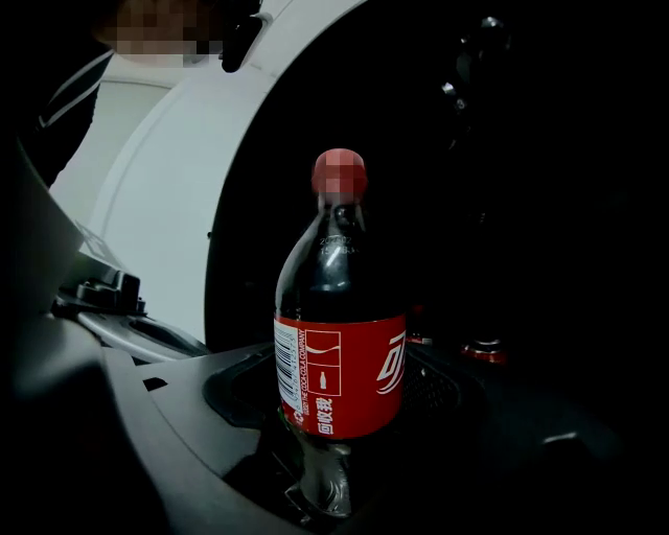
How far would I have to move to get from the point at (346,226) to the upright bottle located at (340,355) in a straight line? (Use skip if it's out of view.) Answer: Just about 54mm.
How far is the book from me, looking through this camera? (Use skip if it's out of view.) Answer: skip
